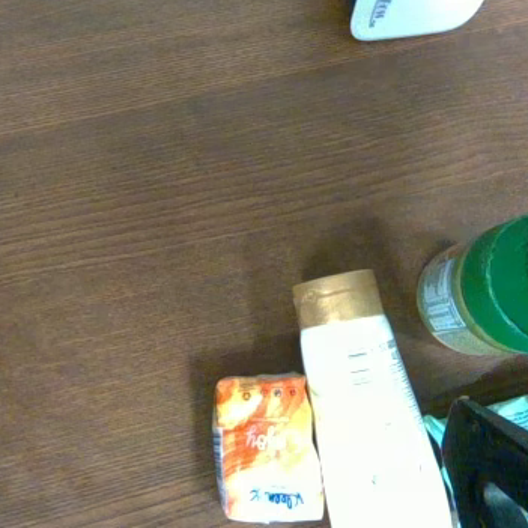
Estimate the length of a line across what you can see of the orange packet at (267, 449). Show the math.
True span ~ 5.4 cm
Opposite edges: (216, 454), (313, 445)
Span in pixels = sqrt((313 - 216)**2 + (454 - 445)**2) = 97 px
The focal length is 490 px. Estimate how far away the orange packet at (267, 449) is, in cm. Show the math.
Distance from the camera = focal length * true span / span in pixels = 490 * 5.4 / 97 = 27.3 cm
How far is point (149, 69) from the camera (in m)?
0.348
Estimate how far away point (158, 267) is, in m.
0.316
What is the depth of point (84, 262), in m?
0.318
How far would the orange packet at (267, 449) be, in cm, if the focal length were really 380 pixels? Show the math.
Distance from the camera = focal length * true span / span in pixels = 380 * 5.4 / 97 = 21.2 cm
